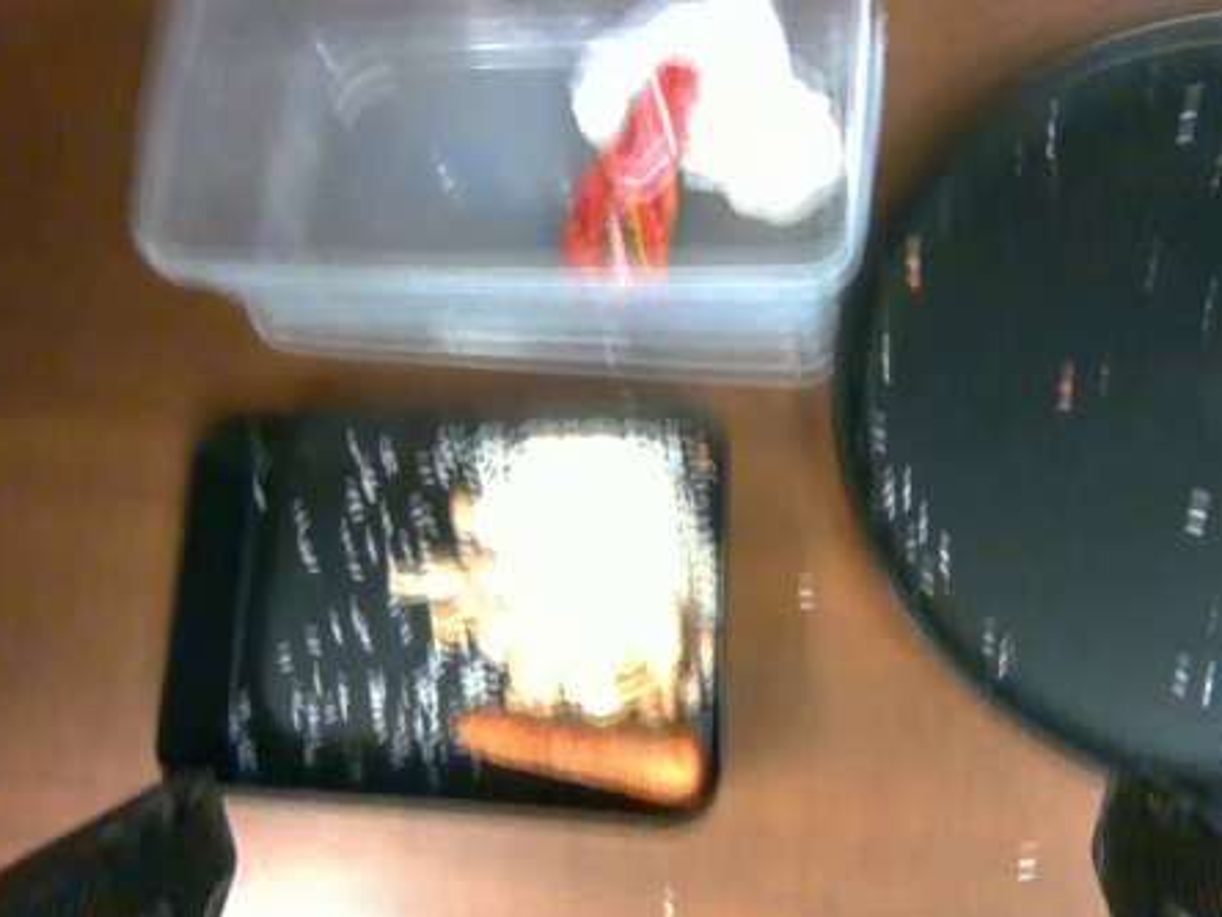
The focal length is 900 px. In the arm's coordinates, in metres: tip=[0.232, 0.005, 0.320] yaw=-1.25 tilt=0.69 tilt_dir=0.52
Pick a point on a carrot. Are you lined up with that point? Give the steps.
Carrot: at (634, 761)
Going straight down, the gripper lands at: (786, 727)
Error right in the picture ~ -0.066 m
Error up in the picture ~ -0.015 m
Picture right, in the arm's axes = (cos(yaw), sin(yaw)) = (cos(-1.25), sin(-1.25)) = (0.315, -0.949)
Picture up, in the arm's axes = (-sin(yaw), cos(yaw)) = (0.949, 0.315)
Move = error right * picture right + error up * picture up = -0.066 * (0.315, -0.949) + (-0.015) * (0.949, 0.315) = (-0.035, 0.058) m
New position = tip + move = (0.232, 0.005) + (-0.035, 0.058) = (0.197, 0.063) m
Distance to move = sqrt((-0.035)**2 + 0.058**2) = 0.068 m
Lined up (within 0.02 m)? 0.068 >= 0.02, so no
